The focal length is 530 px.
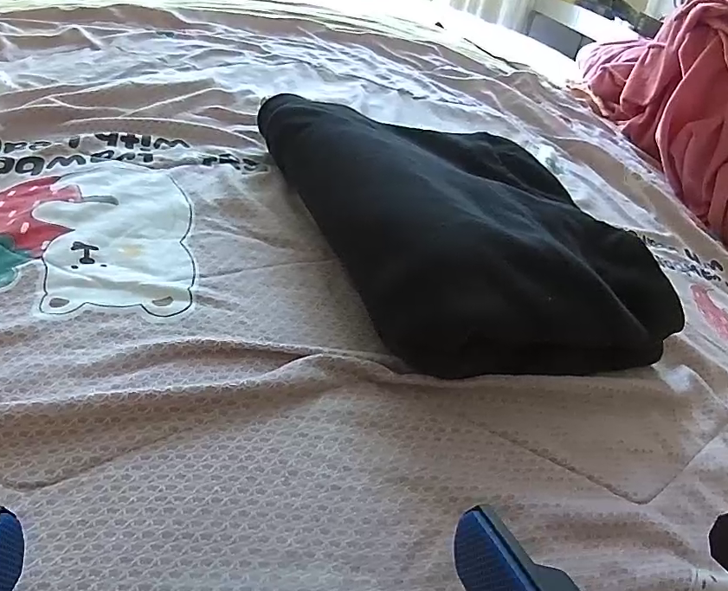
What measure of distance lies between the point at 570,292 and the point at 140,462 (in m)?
0.20

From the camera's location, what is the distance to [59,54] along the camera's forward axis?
1.558ft

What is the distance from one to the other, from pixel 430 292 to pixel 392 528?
0.10 metres

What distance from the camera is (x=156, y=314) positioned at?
0.736 ft

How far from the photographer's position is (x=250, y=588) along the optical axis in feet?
0.46

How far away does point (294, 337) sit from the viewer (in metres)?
0.24

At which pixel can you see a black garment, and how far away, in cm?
(469,241), 23.5 cm

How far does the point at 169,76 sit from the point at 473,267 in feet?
1.25

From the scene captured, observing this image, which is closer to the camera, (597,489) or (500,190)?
(597,489)

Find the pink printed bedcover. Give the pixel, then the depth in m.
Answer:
[151,440], 0.169 m

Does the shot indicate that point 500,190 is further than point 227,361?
Yes

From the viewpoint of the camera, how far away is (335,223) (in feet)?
0.92

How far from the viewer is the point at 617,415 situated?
0.26 meters

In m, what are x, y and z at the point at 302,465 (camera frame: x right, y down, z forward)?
(-0.021, 0.060, 0.183)

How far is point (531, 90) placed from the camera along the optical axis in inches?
32.72

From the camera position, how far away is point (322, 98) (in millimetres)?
527

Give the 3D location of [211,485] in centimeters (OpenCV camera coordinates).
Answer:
(-4.9, 6.3, 16.4)

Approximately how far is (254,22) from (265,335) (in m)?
0.64

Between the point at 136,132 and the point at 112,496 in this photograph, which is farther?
the point at 136,132
